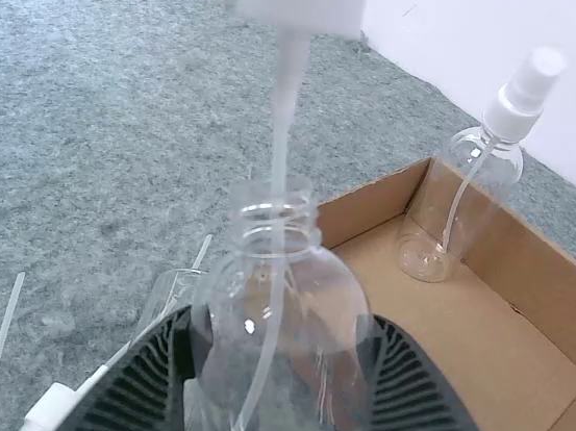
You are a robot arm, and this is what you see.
depth to the open bottle at pixel <279, 298>	11.1 cm
the spot at pixel <209, 51> range from camera	41.7 cm
viewer distance to the spot at pixel <383, 237>	30.2 cm
camera range gap the spot at pixel <362, 92> over the spot at pixel <248, 169>	11.5 cm
camera-to-spot at pixel <487, 197> distance	25.2 cm
the spot at pixel <487, 197>–the spot at pixel <362, 92> distance	21.4 cm
depth offset the spot at pixel <130, 43> relative to the spot at pixel <9, 112>	8.3 cm
